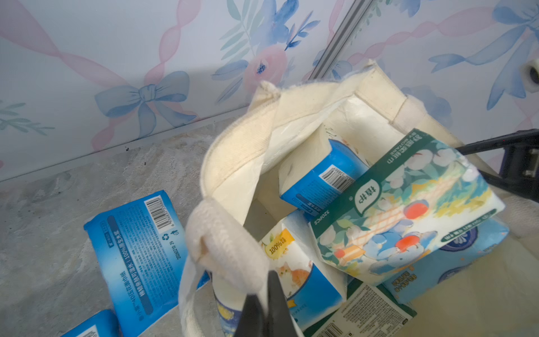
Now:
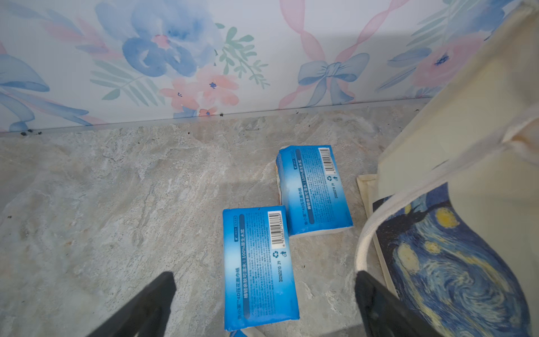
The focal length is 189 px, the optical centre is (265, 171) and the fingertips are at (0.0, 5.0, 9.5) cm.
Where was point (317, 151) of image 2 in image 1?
[142, 207]
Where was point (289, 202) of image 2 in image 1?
[113, 299]
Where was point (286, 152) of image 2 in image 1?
[94, 225]
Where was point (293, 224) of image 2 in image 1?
[123, 330]
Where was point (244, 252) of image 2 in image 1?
out of view
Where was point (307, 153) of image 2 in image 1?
[127, 216]
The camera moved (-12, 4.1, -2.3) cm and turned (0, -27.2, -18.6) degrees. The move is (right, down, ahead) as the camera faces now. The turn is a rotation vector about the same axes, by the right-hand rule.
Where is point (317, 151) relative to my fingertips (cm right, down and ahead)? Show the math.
Same point in image 1: (142, 207)
Lens distortion: small
Without the rotation = (142, 207) rotated by (0, 27.2, 18.6) degrees = (240, 180)
Shift in x = 240 − 317 = -77 px
Pixels from centre = 240 − 265 = -25 px
Depth = (focal length × move right − pixels from centre × move ahead) / shift = (189 × (-12) − (-25) × (-2.3)) / (-77) = (-2268 − 57.5) / (-77) = -2325.5 / (-77) = 30.2 cm
Right of the camera ≈ 8.3 cm
Down from the camera ≈ -3.0 cm
From the fingertips = (right, down, depth) − fingertips = (8.3, -3.0, 30.2) − (0.0, 5.0, 9.5) = (8.3, -8.0, 20.7) cm
Would closing now pinch that exact spot? no
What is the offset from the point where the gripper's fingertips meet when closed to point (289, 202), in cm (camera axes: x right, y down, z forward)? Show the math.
Same point in image 1: (113, 299)
Lens distortion: small
Without the rotation = (113, 299) rotated by (0, 27.2, 18.6) degrees = (202, 239)
Shift in x = 202 − 289 = -87 px
Pixels from centre = 202 − 265 = -63 px
Depth = (focal length × move right − pixels from centre × move ahead) / shift = (189 × (-12) − (-63) × (-2.3)) / (-87) = (-2268 − 144.9) / (-87) = -2412.9 / (-87) = 27.7 cm
Right of the camera ≈ 3.6 cm
Down from the camera ≈ 4.3 cm
From the fingertips = (right, down, depth) − fingertips = (3.6, 4.3, 27.7) − (0.0, 5.0, 9.5) = (3.6, -0.7, 18.2) cm
Would closing now pinch that exact spot? no
